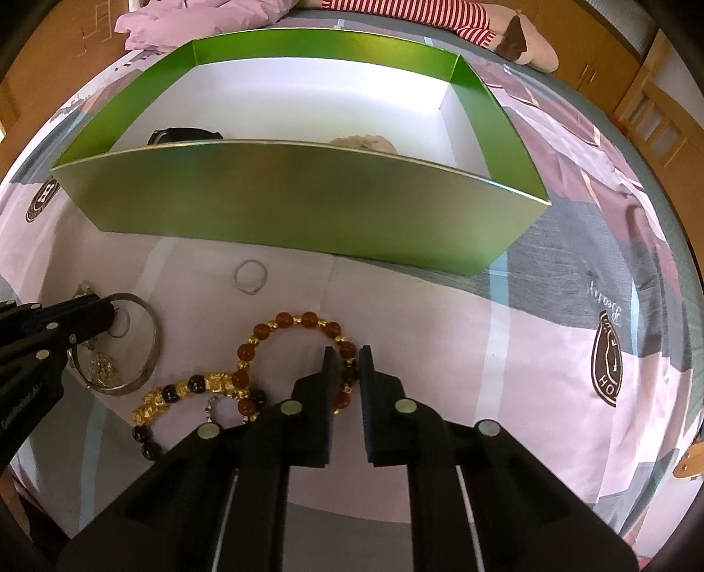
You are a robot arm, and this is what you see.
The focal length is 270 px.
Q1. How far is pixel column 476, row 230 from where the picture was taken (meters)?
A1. About 0.113 m.

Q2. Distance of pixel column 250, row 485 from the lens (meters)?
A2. 0.046 m, roughly.

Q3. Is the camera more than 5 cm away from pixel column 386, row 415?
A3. Yes.

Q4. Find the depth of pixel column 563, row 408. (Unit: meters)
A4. Looks like 0.122 m.

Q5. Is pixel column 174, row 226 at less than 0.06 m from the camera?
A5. No.

